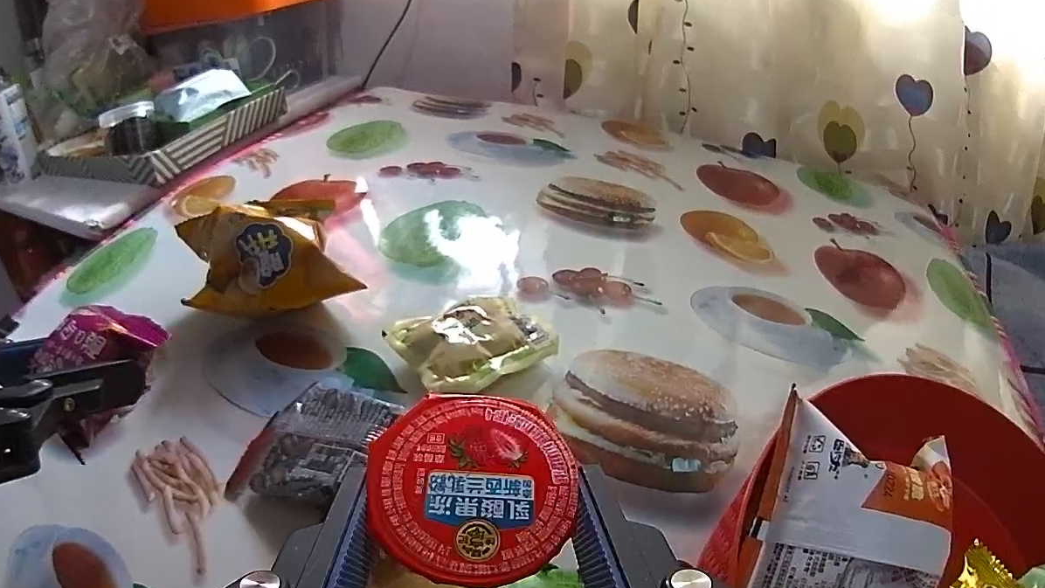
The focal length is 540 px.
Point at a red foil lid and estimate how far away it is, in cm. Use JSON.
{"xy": [471, 489], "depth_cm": 10.2}
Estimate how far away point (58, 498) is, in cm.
20.0
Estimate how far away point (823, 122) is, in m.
0.480
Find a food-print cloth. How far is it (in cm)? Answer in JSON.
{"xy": [474, 236], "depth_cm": 35.9}
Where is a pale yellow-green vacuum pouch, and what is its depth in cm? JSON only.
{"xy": [469, 336], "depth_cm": 25.4}
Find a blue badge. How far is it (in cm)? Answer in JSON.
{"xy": [259, 262], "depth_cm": 27.1}
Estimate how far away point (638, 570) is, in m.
0.079
